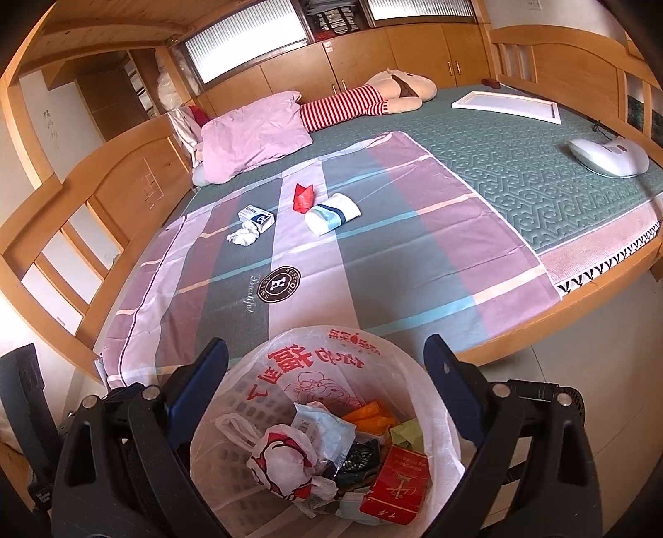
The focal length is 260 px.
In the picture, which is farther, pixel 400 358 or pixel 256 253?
pixel 256 253

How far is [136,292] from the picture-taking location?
23.74 inches

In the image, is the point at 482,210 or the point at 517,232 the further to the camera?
the point at 482,210

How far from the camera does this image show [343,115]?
103.5cm

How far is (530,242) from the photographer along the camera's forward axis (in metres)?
0.305

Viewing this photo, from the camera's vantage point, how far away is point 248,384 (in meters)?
0.277

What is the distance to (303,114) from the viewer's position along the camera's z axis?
3.388ft

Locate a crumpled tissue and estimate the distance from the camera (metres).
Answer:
(244, 238), 0.543 metres

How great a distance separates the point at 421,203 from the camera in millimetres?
453

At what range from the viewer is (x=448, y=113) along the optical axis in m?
0.809

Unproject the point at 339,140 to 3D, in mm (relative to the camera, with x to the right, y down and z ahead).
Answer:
(41, -490, 885)

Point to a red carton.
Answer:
[393, 484]

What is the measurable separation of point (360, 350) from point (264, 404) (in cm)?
16.7

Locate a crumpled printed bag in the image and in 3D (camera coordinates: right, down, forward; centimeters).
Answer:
(281, 459), at (-4.8, 19.6, 20.4)

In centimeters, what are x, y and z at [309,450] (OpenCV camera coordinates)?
(-2.0, 19.2, 21.9)

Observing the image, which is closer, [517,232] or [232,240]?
[517,232]

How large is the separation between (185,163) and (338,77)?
0.991m

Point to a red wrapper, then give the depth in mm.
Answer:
[303,197], 556 mm

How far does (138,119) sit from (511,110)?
3365 mm

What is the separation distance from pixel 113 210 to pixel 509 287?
1.070 metres

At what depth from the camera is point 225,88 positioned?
1180 millimetres

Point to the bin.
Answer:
(431, 397)

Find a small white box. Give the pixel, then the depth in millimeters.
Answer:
[257, 218], 588 millimeters
